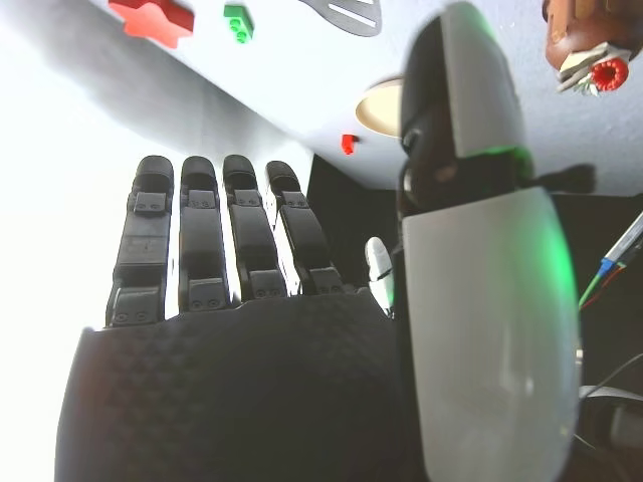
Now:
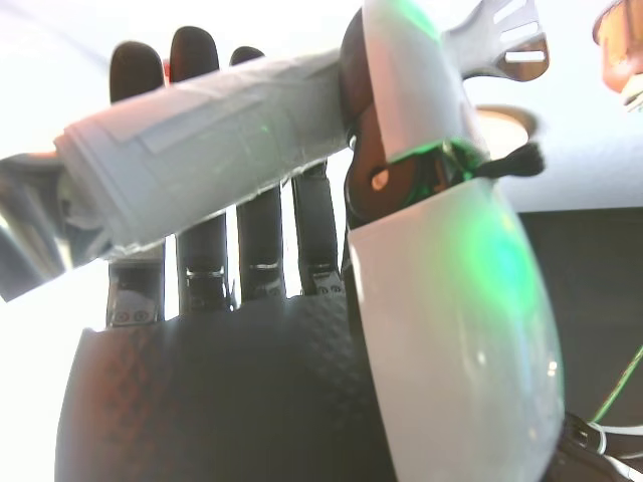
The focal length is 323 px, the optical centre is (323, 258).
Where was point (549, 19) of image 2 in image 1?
out of view
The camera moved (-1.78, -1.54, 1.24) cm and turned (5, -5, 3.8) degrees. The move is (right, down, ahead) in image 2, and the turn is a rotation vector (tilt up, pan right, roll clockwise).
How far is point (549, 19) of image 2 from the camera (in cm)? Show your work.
In image 1: out of view, so can't triangulate
Depth ≈ 18.6 cm
